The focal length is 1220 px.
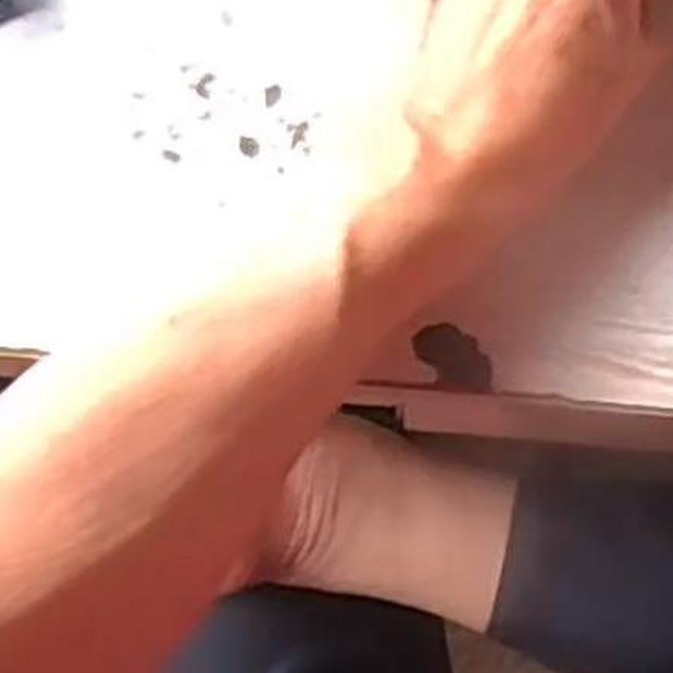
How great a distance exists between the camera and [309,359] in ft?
1.088

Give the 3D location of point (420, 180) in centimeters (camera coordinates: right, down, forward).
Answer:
(2.4, -4.4, 34.5)

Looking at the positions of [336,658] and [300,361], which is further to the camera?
[336,658]

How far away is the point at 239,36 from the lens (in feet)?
1.365

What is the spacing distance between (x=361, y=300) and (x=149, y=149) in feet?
0.360

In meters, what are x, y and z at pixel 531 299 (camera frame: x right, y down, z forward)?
(0.062, -0.012, 0.391)

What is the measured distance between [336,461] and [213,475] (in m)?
0.247

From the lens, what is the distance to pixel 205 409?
31.8 centimetres

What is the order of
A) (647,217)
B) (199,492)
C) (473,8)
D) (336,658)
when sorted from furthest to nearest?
(336,658) → (647,217) → (473,8) → (199,492)

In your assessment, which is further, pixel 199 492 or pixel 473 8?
pixel 473 8

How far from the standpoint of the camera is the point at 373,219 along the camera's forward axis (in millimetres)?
339

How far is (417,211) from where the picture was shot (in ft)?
1.129

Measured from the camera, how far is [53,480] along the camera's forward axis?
30.2cm

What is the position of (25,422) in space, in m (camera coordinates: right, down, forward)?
(-0.080, 0.022, 0.314)

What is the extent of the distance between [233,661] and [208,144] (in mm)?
258

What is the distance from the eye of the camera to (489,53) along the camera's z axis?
35.5 centimetres

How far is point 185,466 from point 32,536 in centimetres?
4.2

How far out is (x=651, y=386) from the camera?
15.14 inches

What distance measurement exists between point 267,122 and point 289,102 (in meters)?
0.010

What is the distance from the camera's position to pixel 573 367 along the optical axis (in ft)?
1.267

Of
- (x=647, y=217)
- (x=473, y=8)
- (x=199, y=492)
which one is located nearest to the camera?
(x=199, y=492)

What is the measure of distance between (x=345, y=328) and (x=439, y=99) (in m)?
0.077
